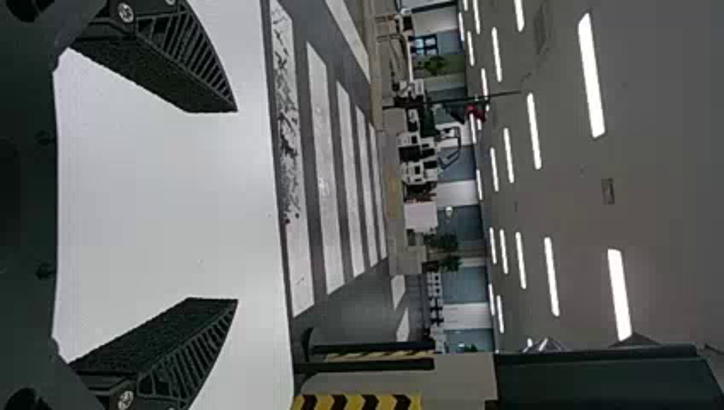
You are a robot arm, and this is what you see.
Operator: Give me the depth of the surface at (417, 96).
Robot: Approx. 909 centimeters
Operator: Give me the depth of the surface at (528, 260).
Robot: Approx. 746 centimeters
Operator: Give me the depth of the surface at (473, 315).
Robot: Approx. 1179 centimeters
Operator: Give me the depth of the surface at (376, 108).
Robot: Approx. 649 centimeters
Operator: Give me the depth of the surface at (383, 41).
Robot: Approx. 736 centimeters
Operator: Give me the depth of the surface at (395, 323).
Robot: Approx. 655 centimeters
